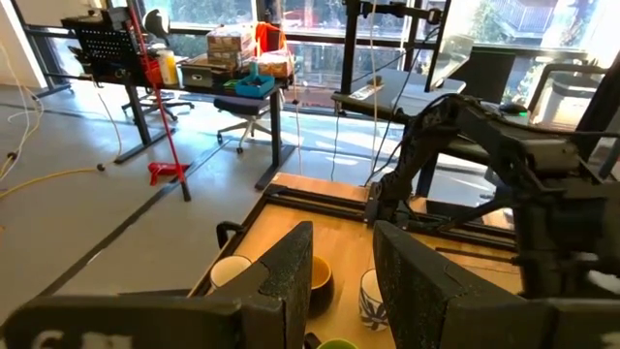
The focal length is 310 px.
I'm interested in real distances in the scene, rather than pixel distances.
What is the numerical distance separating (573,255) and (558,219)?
0.042 meters

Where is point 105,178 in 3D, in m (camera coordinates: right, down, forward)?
(-1.756, 0.011, 2.626)

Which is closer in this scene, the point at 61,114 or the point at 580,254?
the point at 580,254

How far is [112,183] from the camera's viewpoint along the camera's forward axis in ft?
8.455

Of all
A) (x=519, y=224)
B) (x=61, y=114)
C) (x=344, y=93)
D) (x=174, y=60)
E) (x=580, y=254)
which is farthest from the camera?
(x=61, y=114)

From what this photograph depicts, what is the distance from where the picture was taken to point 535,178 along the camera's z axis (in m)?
0.344

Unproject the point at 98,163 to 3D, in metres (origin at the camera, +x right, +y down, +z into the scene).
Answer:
(-1.943, -0.129, 2.812)

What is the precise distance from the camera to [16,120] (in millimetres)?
3526

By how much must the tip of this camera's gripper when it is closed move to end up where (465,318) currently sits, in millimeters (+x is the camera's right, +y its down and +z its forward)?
(16, 5, -57)

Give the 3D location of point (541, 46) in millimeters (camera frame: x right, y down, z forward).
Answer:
(2282, -1315, 3101)

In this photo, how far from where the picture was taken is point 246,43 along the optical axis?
2.563 m

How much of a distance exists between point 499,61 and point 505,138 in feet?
10.847

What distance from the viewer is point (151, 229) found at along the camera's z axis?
2.135 metres

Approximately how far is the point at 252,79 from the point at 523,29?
2762mm

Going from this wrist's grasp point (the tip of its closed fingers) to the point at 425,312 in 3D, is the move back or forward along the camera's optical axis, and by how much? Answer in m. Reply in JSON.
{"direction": "back", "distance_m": 0.043}

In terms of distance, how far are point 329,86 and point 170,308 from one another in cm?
370.0

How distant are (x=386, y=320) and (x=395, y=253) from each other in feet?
1.966

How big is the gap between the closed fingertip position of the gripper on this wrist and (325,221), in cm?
82.3

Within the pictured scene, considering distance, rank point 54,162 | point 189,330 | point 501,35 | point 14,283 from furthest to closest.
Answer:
point 501,35 > point 54,162 > point 14,283 > point 189,330

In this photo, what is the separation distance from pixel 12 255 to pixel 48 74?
10.488 ft

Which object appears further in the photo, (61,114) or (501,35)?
(61,114)

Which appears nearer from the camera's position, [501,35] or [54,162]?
[54,162]

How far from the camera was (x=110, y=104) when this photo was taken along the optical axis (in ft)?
12.483

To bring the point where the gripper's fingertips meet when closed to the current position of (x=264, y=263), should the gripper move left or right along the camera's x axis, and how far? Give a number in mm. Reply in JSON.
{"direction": "left", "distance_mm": 21}

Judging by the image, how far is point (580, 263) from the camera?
317 millimetres

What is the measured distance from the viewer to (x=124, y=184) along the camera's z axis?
8.436ft

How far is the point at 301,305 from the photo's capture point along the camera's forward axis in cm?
7.8
